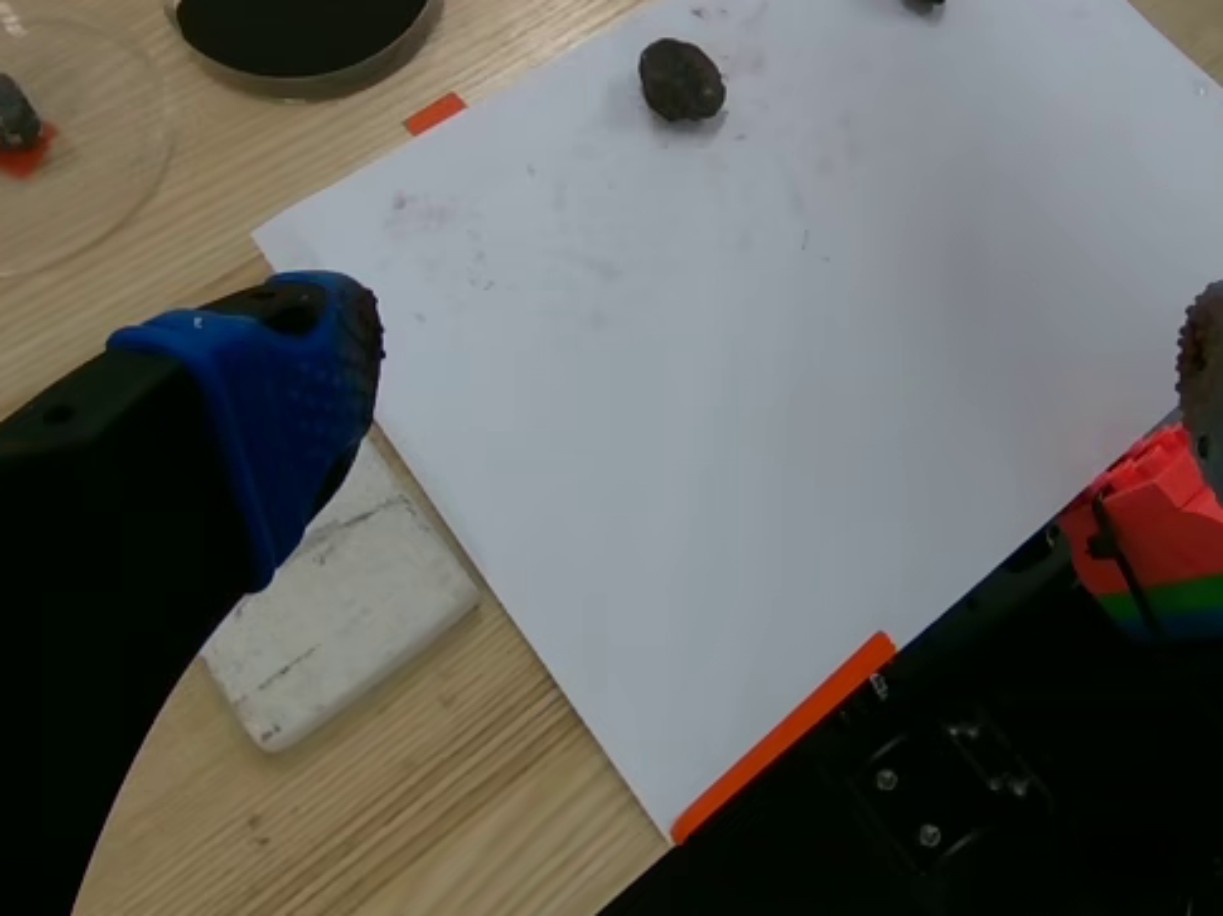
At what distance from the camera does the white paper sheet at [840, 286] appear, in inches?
Around 12.2 in.
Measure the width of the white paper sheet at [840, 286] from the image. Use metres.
I'd put it at 0.212 m.
